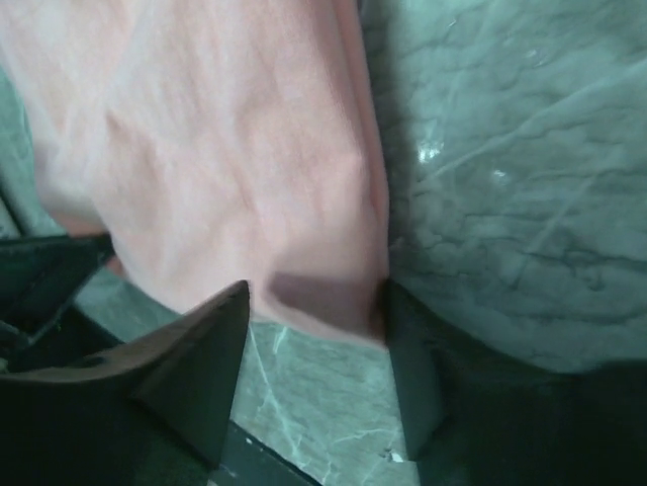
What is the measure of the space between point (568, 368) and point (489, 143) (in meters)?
0.07

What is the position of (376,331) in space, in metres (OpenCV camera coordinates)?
(0.016, 0.033, 0.144)

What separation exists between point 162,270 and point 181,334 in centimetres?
13.3

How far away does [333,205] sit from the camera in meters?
0.13

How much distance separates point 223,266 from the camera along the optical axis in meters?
0.18

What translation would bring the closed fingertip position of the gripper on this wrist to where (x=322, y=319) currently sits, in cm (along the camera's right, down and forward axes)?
(0.2, 1.1, 0.3)

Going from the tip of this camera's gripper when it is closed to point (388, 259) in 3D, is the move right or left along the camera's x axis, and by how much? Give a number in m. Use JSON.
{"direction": "right", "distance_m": 0.025}

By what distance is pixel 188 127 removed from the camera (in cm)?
15.4

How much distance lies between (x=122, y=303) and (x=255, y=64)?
29.3 centimetres

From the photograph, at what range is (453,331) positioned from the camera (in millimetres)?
96

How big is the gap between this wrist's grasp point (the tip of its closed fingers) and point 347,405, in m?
0.08

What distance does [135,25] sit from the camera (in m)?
0.15

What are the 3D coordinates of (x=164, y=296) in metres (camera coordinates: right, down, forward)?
(-0.094, 0.031, 0.224)

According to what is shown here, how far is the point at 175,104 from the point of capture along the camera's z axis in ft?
0.50

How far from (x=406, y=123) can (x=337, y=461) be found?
0.20 m

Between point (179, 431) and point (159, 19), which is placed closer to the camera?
point (179, 431)

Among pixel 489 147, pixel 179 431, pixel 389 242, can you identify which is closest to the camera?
pixel 179 431

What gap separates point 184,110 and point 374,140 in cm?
7.9

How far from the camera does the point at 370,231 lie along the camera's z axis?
12.8 cm

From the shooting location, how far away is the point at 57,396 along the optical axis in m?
0.05

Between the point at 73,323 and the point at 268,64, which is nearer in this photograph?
the point at 268,64

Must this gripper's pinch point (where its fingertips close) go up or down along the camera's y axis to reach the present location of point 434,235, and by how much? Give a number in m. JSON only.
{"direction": "up", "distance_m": 0.020}

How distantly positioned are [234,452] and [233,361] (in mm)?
247

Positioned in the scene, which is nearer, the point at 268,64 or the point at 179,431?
the point at 179,431

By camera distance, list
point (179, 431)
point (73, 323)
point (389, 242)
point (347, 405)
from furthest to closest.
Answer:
1. point (73, 323)
2. point (347, 405)
3. point (389, 242)
4. point (179, 431)

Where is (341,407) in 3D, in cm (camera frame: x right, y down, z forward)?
(0.5, 8.5, 20.2)

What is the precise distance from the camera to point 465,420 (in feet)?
0.20
